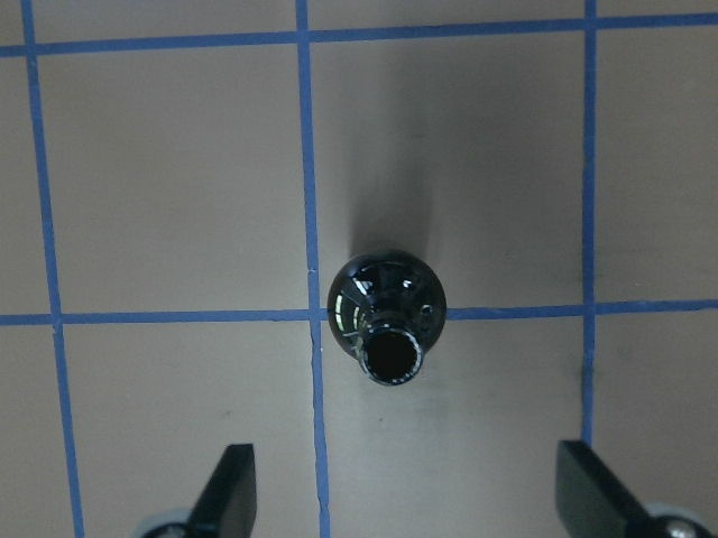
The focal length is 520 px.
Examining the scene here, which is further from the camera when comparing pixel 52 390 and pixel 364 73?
pixel 52 390

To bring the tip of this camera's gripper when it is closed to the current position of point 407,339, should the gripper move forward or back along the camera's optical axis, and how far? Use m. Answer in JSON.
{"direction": "forward", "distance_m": 0.064}

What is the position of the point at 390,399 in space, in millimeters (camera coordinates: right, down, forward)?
(25, 120, 474)

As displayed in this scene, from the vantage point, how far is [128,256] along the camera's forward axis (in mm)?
468

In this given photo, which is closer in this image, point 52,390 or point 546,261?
point 546,261

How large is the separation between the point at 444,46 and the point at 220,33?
0.191 metres

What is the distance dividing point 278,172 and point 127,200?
0.139m

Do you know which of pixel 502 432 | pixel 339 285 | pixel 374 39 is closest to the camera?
pixel 339 285

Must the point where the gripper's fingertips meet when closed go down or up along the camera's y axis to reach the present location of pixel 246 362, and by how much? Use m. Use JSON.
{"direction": "down", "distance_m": 0.028}

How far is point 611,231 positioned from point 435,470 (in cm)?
26.6

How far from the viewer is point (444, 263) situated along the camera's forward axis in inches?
18.03

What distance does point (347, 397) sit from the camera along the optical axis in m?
0.475

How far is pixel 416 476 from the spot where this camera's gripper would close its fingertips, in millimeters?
349

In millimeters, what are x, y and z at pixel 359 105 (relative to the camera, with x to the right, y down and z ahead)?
(-4, -139, 445)

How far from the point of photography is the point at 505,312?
460 millimetres

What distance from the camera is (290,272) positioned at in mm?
464

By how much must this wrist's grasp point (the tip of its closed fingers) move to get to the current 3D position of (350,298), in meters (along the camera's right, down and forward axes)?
(-0.020, -0.040, 0.145)

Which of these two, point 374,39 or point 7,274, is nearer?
point 374,39

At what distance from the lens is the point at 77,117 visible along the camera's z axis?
0.456 m

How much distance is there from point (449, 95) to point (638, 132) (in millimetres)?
164

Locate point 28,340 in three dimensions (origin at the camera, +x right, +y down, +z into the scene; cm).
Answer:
(-31.1, 6.7, 48.0)

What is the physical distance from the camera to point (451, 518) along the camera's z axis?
483mm

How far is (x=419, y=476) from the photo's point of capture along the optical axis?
0.480 meters

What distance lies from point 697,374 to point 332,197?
1.180 ft

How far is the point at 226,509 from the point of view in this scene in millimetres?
117

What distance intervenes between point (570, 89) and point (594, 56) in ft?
0.106

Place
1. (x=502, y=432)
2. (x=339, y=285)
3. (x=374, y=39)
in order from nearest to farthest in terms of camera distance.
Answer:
(x=339, y=285), (x=374, y=39), (x=502, y=432)
